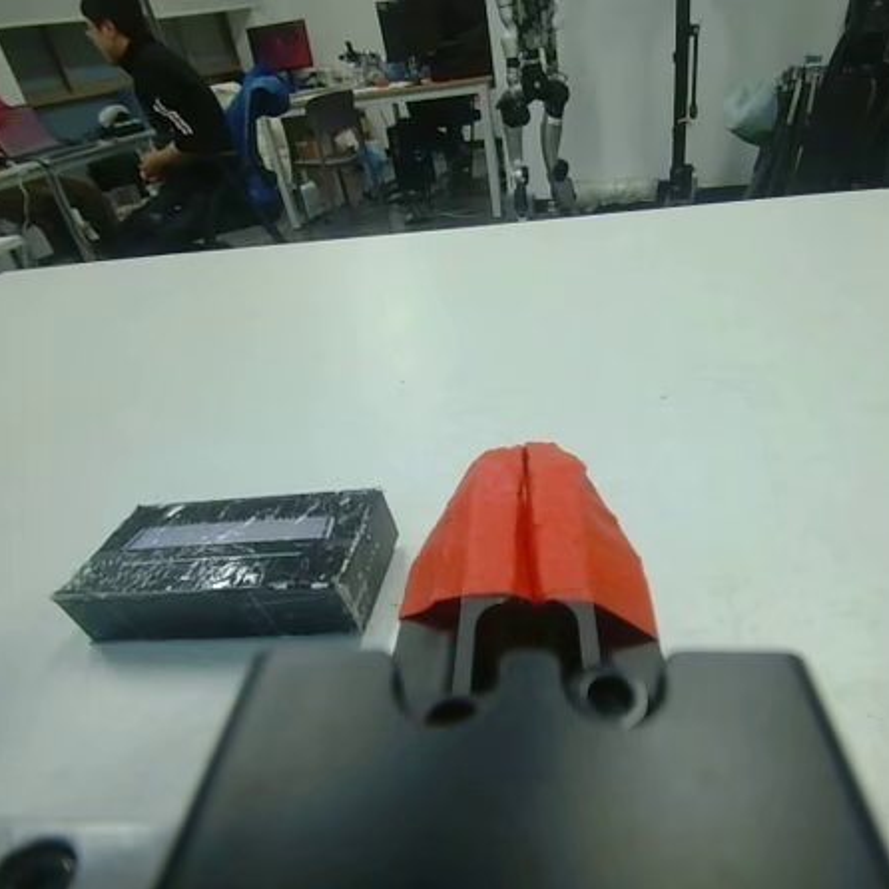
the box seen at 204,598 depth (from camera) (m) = 0.213
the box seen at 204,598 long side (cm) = 11.8
